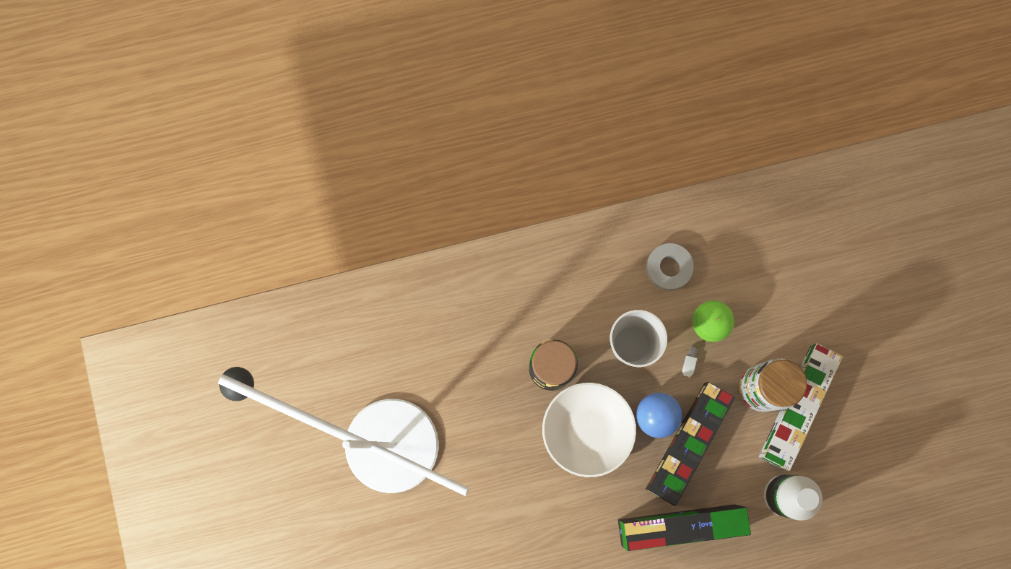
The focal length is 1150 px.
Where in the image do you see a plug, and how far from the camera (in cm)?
(690,362), 173.1 cm

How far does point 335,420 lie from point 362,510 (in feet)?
0.457

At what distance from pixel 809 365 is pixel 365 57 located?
130.3 centimetres

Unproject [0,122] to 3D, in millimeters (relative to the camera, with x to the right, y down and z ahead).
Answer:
(-1115, -358, 2535)

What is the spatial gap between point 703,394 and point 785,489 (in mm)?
183

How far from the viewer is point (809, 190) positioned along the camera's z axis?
1780 millimetres

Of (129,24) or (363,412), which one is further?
(129,24)

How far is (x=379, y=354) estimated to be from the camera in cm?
174.5

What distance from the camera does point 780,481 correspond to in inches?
64.92

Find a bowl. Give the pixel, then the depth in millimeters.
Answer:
(588, 429), 1725 millimeters

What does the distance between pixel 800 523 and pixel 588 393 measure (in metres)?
0.369

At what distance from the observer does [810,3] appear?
2.571 meters

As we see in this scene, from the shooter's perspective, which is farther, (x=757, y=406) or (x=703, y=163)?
(x=703, y=163)

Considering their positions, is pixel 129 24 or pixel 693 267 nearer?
pixel 693 267

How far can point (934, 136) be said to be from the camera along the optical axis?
179.2cm

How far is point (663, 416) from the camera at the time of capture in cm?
166.5

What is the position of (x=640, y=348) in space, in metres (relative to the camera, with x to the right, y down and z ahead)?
(0.205, 0.097, 1.742)

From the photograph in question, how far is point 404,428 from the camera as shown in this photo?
1.716 metres

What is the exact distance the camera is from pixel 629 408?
169.7cm
